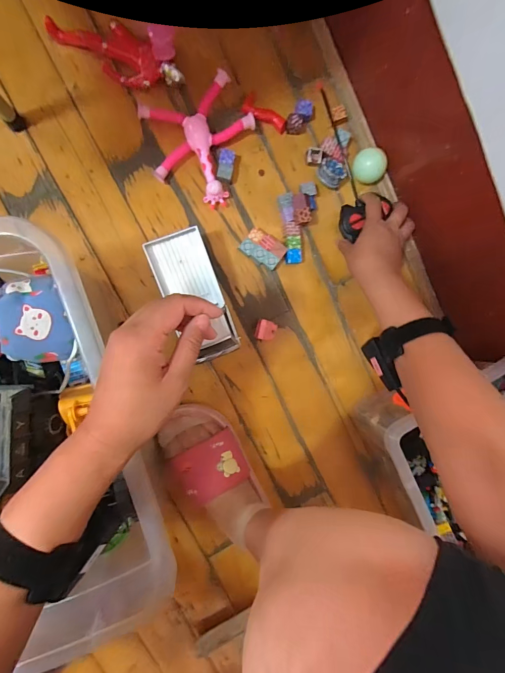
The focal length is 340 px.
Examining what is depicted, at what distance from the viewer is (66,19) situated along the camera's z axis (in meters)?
0.49

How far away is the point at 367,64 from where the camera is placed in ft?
1.58

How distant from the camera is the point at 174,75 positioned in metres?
0.47

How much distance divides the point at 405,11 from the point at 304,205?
0.23m

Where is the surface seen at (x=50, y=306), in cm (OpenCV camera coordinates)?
(-19.1, -2.8, 32.1)

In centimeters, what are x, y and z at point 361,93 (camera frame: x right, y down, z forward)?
(16.6, -36.9, 51.5)

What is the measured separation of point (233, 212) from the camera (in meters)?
0.52

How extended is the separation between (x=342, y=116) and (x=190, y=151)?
9.40 inches

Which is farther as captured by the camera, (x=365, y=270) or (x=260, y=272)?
(x=260, y=272)

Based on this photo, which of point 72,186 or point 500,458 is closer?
point 500,458

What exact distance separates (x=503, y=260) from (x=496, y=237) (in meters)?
0.03

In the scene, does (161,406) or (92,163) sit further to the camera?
(92,163)

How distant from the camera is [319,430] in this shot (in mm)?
570

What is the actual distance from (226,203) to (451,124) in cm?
30.2

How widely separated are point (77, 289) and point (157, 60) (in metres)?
0.38

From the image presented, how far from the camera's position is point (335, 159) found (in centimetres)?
52.4

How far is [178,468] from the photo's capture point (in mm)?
479

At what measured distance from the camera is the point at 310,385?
0.56 m

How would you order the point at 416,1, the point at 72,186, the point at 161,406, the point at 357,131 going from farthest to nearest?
the point at 357,131 → the point at 72,186 → the point at 416,1 → the point at 161,406

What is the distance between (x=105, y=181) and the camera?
1.620 ft

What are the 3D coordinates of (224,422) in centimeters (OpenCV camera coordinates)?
(-4.3, 13.0, 51.7)

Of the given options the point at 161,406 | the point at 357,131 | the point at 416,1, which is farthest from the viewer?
the point at 357,131

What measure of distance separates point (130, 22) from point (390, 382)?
0.58 m
